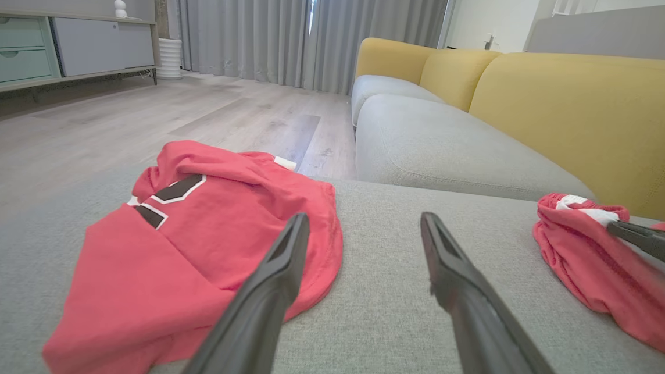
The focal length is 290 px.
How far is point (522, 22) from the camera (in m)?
1.70
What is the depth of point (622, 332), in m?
0.22
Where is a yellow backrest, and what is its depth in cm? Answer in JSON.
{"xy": [627, 117], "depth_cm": 68.6}
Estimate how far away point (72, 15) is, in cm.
151.1
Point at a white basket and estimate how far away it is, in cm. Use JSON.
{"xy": [170, 46], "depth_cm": 254.6}
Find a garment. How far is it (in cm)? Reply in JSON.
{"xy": [172, 252], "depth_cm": 19.0}
